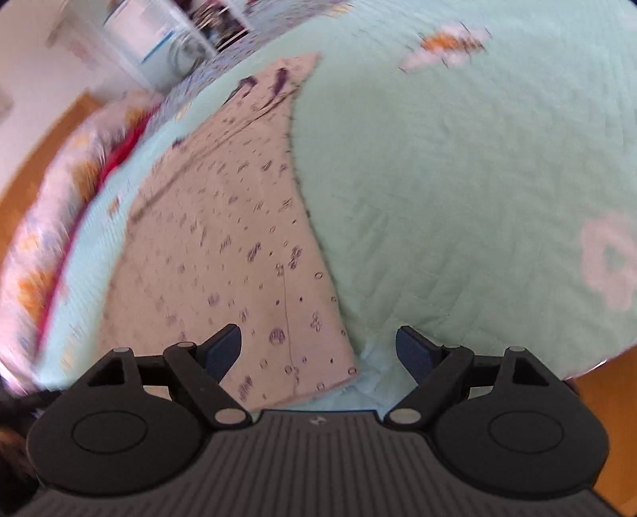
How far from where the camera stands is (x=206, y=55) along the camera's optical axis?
1906 mm

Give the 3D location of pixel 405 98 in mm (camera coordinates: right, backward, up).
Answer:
(74, -223, 142)

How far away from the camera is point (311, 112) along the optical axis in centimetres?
29.7

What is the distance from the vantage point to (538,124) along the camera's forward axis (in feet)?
0.462

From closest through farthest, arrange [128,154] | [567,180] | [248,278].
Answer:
[567,180]
[248,278]
[128,154]

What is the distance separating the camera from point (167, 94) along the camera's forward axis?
2.083m

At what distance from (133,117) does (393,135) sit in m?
1.542

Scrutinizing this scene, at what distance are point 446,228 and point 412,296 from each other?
4.2 cm

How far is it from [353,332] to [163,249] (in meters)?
0.298

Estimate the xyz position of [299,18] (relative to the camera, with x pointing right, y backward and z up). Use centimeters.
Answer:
(-6.4, -69.9, 75.7)

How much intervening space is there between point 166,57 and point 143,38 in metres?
0.299

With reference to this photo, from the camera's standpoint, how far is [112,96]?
5.384 feet

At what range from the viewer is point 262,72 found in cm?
47.6

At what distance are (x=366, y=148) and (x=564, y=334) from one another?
0.615ft

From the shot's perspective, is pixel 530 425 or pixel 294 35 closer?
pixel 530 425

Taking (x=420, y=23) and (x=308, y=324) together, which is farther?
(x=420, y=23)

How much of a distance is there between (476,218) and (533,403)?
0.117m

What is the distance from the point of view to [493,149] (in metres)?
0.155

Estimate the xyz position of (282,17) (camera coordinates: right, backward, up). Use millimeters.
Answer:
(-153, -882, 971)

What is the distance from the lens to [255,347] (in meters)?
0.182

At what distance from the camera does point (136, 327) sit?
301mm

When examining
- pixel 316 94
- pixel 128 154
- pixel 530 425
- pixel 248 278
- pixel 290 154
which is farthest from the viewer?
pixel 128 154

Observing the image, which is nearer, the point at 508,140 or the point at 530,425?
the point at 530,425
